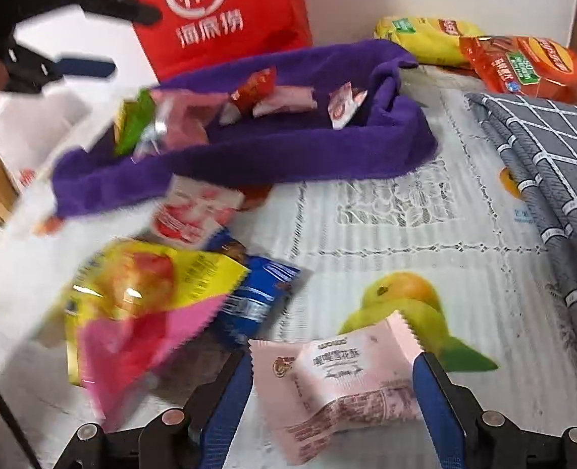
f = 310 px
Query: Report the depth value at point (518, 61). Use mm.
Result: It's 229 millimetres away.
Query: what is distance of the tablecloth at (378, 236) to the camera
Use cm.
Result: Close to 17.3 centimetres.
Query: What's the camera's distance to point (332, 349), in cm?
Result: Somewhere near 12.2 centimetres.
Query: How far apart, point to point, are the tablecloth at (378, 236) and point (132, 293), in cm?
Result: Best guess: 13.4 centimetres.
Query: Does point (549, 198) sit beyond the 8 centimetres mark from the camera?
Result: Yes.
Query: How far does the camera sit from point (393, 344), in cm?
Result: About 12.0 centimetres from the camera.
